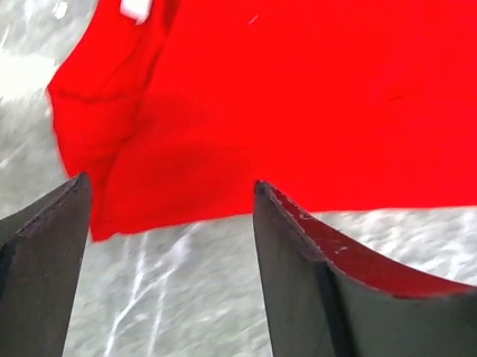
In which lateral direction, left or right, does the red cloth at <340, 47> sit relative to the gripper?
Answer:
right
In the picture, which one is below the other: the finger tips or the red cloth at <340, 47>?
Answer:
the finger tips
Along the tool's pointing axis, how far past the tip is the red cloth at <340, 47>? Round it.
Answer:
roughly 7 in
